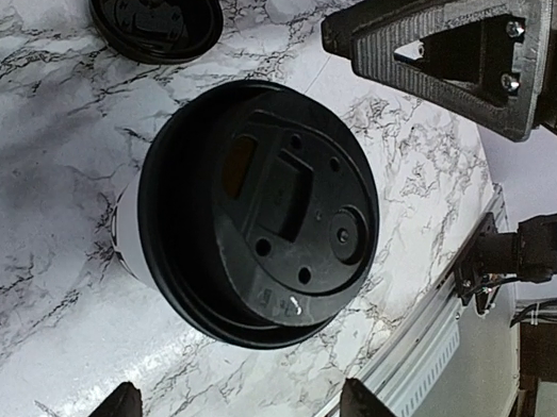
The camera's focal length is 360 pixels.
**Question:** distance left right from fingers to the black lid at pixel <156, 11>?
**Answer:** left 2.2 in

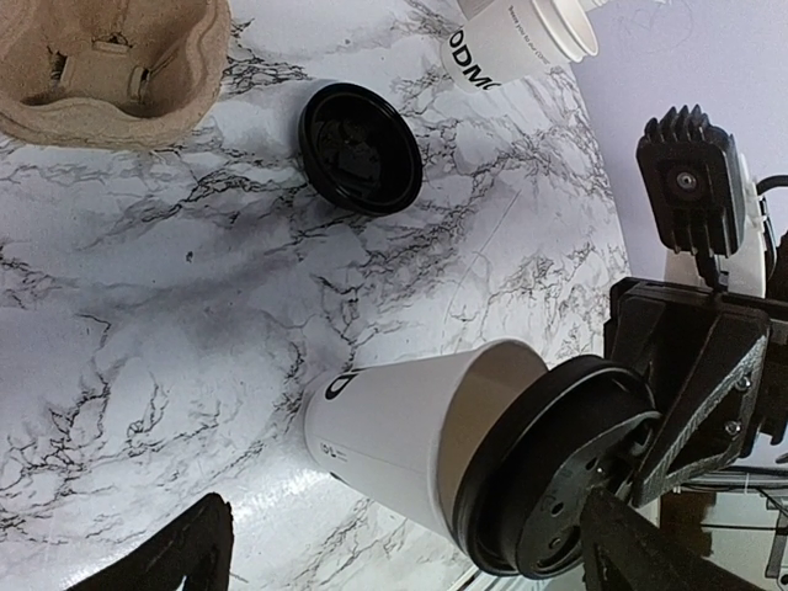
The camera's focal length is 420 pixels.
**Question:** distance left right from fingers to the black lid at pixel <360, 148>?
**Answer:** left 1.1 in

